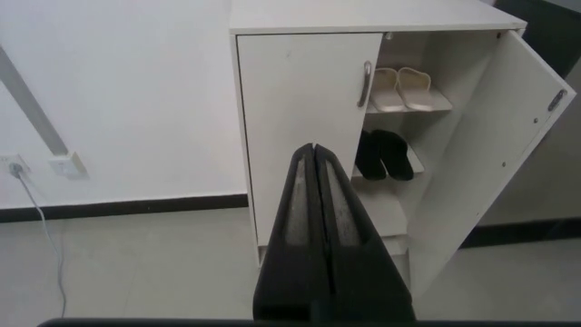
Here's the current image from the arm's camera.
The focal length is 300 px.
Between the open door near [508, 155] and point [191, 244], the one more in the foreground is the open door near [508, 155].
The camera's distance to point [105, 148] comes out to 0.92 m.
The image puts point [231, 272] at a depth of 1.00 m.
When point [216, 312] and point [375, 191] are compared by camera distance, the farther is point [375, 191].
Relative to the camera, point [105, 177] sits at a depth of 1.00 m.
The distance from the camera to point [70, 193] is 1.03 m.
